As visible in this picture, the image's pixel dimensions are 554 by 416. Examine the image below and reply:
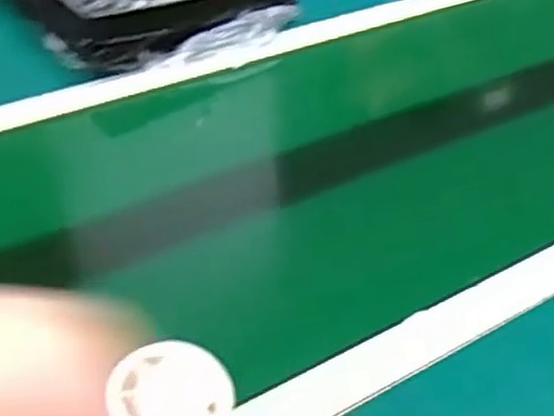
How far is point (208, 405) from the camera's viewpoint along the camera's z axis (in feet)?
1.245

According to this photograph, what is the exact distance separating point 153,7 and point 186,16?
41mm

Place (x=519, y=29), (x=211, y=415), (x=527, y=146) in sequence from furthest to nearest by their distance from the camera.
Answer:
(x=519, y=29), (x=527, y=146), (x=211, y=415)

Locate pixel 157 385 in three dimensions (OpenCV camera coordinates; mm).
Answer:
(-58, 87, 384)

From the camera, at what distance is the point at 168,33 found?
874mm

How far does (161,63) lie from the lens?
34.52 inches

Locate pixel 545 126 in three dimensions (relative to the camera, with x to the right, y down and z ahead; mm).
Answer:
(311, -94, 865)

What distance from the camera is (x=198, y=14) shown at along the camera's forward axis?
90.9cm

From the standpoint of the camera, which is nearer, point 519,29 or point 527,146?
point 527,146

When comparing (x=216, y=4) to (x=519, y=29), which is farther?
(x=519, y=29)

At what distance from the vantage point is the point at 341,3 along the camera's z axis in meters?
1.075

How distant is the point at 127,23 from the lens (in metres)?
0.894

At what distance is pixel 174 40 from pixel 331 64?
872 mm

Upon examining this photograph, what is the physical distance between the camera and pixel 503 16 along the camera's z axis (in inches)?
59.71

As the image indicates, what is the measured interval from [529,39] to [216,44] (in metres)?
0.861

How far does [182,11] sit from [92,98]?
5.90 inches

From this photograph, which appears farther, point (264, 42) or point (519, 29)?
point (519, 29)

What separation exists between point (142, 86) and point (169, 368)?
0.537 metres

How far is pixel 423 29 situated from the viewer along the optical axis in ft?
5.250

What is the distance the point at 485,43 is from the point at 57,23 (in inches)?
37.74

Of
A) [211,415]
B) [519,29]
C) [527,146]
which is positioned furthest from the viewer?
[519,29]

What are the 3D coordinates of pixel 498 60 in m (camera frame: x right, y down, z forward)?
(0.459, -0.305, 1.557)

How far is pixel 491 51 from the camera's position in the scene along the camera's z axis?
61.37 inches
